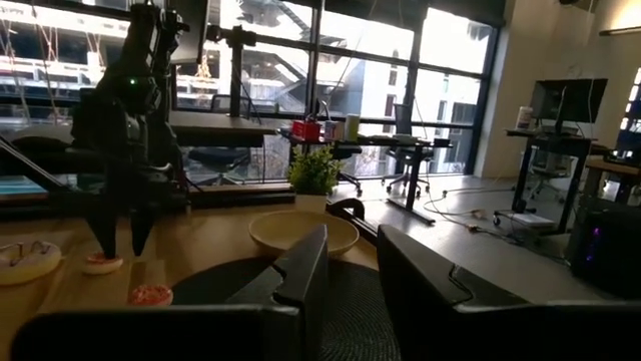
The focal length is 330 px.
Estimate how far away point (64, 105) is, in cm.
280.2
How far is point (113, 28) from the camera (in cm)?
282.8
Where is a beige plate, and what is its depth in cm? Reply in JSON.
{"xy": [278, 229], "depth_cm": 61.5}
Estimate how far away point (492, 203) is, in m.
3.955
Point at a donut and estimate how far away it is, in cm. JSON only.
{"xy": [98, 266], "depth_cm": 45.3}
